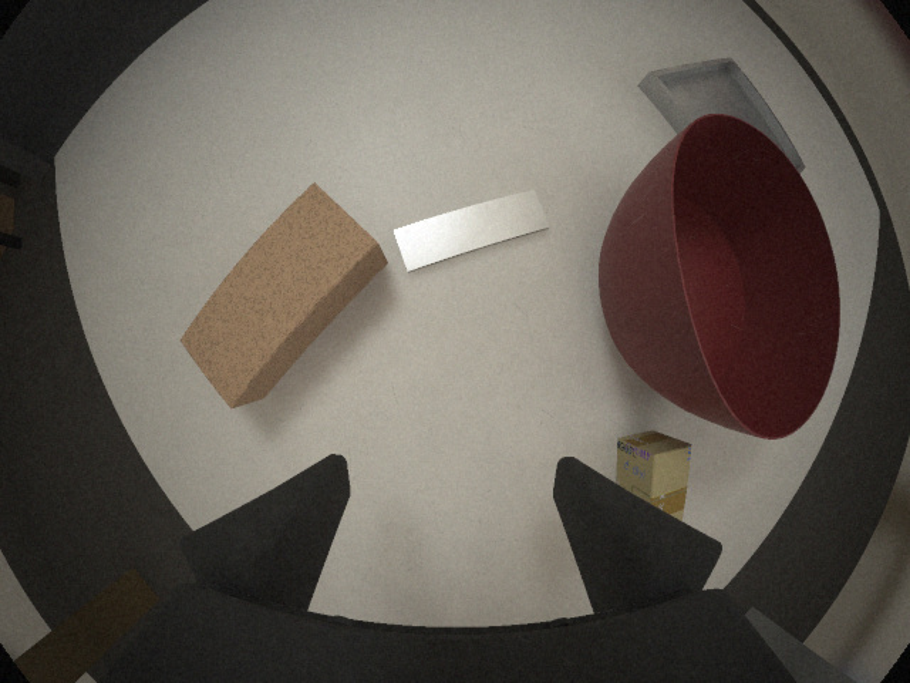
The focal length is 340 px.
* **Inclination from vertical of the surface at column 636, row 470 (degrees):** 0°
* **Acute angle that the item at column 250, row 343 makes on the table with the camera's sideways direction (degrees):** 46°
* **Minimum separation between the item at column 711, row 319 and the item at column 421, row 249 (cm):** 3.2 centimeters
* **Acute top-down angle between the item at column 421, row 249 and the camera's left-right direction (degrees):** 20°
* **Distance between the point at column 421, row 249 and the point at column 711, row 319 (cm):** 19.8 centimeters
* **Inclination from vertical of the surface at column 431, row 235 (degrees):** 90°
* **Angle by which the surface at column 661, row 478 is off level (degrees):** 1°
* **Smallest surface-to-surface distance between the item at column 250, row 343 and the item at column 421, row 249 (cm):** 0.8 centimeters
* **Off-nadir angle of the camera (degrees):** 4°
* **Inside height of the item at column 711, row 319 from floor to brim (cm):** 8.2 centimeters
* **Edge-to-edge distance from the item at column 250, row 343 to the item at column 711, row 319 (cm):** 10.9 centimeters
